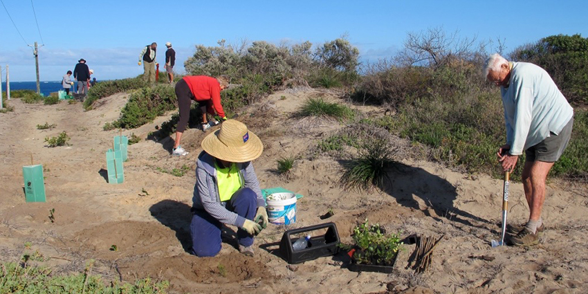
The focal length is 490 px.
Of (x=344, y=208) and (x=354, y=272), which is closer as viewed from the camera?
(x=354, y=272)

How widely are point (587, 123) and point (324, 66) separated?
10032 millimetres

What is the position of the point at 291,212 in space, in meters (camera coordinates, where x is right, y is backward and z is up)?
(-0.03, -5.54, -0.74)

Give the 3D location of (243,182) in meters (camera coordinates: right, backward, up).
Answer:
(-0.49, -4.76, -0.34)

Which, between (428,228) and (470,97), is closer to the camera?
(428,228)

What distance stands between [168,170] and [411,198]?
13.8 ft

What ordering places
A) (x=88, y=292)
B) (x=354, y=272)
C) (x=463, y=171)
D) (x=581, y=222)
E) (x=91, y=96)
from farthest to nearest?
(x=91, y=96) → (x=463, y=171) → (x=581, y=222) → (x=354, y=272) → (x=88, y=292)

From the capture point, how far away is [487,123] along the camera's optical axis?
7.65 m

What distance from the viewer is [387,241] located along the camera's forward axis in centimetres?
427

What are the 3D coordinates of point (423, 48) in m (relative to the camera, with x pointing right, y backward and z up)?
(3.29, -12.46, 2.51)

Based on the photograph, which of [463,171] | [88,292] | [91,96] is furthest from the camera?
[91,96]

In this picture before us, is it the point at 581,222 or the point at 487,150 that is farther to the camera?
the point at 487,150

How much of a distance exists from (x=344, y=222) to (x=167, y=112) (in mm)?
9141

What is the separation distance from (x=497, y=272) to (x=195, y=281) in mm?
2523

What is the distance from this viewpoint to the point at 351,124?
27.7 ft

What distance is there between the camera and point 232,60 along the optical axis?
17.0m

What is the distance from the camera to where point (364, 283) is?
4.00 meters

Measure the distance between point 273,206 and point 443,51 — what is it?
27.8ft

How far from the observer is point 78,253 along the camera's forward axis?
456 cm

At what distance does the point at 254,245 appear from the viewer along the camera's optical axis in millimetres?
4980

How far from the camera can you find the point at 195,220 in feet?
15.2

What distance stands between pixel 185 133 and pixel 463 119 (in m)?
5.90

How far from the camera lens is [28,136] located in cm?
1212
